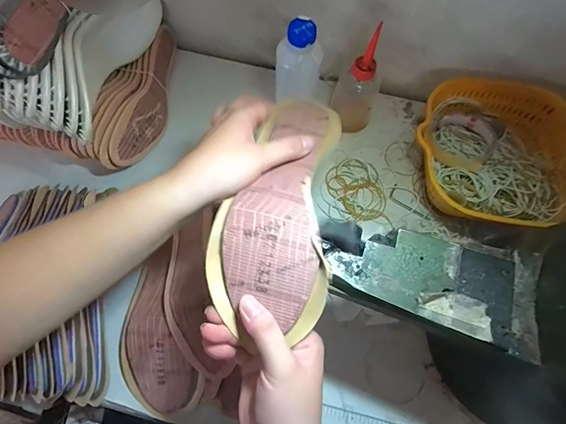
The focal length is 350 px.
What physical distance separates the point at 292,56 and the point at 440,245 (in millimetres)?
266

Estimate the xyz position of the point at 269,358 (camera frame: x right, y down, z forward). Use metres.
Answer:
(-0.010, 0.109, 0.257)

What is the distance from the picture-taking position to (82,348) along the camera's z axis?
394 millimetres

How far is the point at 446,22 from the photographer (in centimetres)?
45.3

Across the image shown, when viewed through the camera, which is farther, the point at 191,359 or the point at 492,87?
the point at 492,87

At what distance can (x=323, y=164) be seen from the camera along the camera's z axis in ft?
1.697

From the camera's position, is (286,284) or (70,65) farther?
(70,65)

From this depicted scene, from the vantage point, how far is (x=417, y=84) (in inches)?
21.00

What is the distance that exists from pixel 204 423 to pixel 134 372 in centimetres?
10.2

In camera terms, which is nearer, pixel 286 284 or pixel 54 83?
pixel 286 284

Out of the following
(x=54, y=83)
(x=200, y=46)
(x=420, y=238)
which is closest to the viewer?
(x=420, y=238)

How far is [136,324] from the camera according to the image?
0.420 metres

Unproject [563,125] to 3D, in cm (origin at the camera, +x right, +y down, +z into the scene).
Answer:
(38.7, -12.0, 48.1)

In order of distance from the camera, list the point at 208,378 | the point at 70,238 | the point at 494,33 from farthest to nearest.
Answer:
the point at 494,33 > the point at 208,378 > the point at 70,238

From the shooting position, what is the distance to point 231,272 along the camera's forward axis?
0.928 ft

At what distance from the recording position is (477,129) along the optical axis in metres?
0.465

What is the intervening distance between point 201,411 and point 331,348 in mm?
171

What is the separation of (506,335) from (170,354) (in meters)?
0.340

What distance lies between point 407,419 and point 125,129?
505 mm

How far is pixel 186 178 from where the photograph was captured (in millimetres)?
280

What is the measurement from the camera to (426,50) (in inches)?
19.17

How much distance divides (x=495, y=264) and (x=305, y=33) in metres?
0.296

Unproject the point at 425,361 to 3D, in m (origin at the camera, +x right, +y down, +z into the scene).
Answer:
(0.176, 0.184, 0.430)
